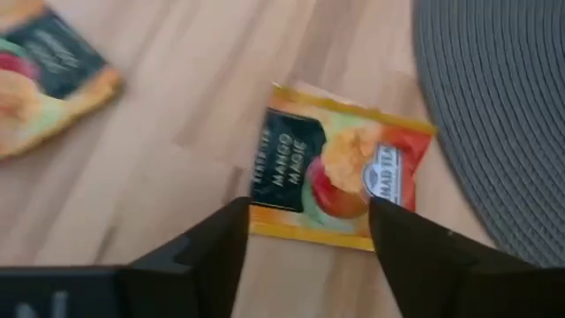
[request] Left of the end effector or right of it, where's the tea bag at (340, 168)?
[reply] right
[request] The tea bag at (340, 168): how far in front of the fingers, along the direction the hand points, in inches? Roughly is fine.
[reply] 1 inch
